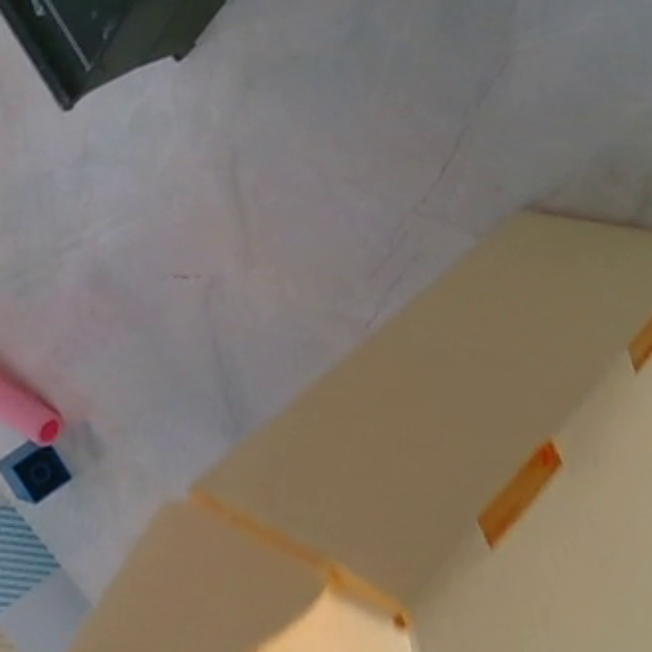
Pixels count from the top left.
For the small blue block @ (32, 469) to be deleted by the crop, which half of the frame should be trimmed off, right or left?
Left.
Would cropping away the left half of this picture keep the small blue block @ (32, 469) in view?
No.
